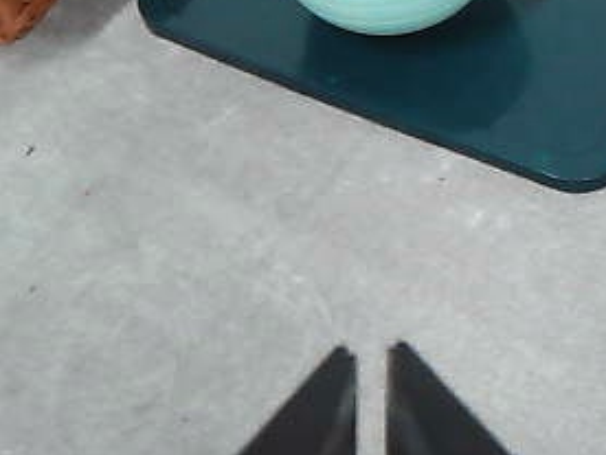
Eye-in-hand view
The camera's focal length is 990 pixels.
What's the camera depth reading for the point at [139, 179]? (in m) 0.458 m.
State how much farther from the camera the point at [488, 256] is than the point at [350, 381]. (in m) 0.287 m.
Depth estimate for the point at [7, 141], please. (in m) 0.487 m.
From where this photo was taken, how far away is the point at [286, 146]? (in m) 0.451 m.
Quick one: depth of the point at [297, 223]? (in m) 0.427 m.
